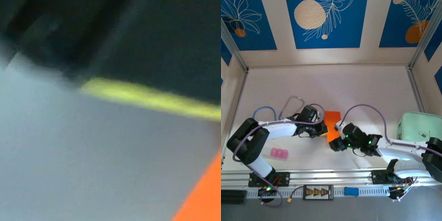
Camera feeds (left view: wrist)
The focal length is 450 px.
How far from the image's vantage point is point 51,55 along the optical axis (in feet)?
0.34

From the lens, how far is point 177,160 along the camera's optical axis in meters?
0.18

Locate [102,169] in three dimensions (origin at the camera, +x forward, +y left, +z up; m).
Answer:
(0.196, 0.003, -0.026)

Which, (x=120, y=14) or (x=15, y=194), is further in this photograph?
(x=15, y=194)

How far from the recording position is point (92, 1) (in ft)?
0.35

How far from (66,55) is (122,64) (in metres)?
0.01

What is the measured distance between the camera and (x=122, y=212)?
18.3cm

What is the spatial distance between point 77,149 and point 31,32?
109 millimetres

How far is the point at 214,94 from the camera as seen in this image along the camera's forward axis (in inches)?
4.22

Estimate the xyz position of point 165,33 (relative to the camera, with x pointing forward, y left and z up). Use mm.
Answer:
(103, -13, 17)

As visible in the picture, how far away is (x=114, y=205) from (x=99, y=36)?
10.0 cm

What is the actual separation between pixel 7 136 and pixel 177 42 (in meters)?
0.14

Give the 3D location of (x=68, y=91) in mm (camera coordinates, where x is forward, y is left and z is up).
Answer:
(223, 19, 8)

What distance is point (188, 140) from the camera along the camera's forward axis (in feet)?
0.60

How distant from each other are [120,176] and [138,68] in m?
0.10

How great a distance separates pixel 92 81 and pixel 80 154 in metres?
0.11

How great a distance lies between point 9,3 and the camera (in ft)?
0.33

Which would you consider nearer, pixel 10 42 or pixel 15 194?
pixel 10 42

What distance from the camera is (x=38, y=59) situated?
0.10 m

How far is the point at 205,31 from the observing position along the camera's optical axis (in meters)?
0.10
